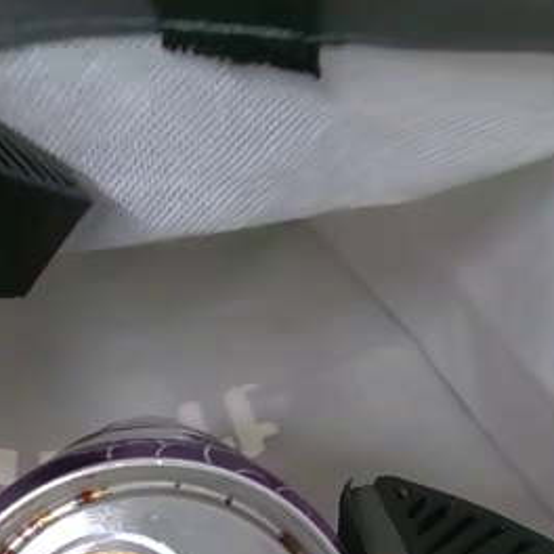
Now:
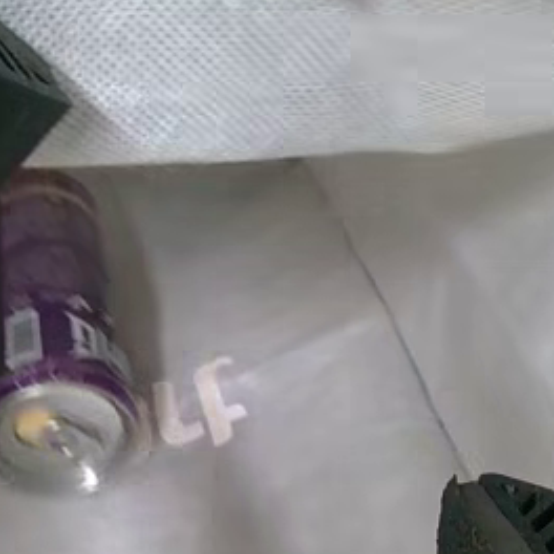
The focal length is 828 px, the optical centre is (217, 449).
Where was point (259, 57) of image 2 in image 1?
[245, 143]
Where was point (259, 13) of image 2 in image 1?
[241, 108]
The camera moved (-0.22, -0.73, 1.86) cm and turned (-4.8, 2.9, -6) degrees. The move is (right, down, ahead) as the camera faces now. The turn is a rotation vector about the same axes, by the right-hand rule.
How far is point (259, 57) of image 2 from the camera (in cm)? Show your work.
Match in image 1: (245, 143)
Lens distortion: small
With the camera's turn undone = (245, 143) rotated by (4.8, -2.9, 6) degrees = (240, 65)
Disparity in x = 240 − 259 = -19 px
Pixels from centre = 240 − 217 = 23 px
Depth = (focal length × move right − pixels from centre × move ahead) / disparity = (828 × (-0.22) − 23 × 1.86) / (-19) = (-182.16 − 42.78) / (-19) = -224.94 / (-19) = 11.8 cm
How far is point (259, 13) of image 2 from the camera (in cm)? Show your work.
Match in image 1: (241, 108)
Lens distortion: small
With the camera's turn undone = (241, 108) rotated by (4.8, -2.9, 6) degrees = (240, 27)
Disparity in x = 240 − 259 = -19 px
Pixels from centre = 240 − 217 = 23 px
Depth = (focal length × move right − pixels from centre × move ahead) / disparity = (828 × (-0.22) − 23 × 1.86) / (-19) = (-182.16 − 42.78) / (-19) = -224.94 / (-19) = 11.8 cm
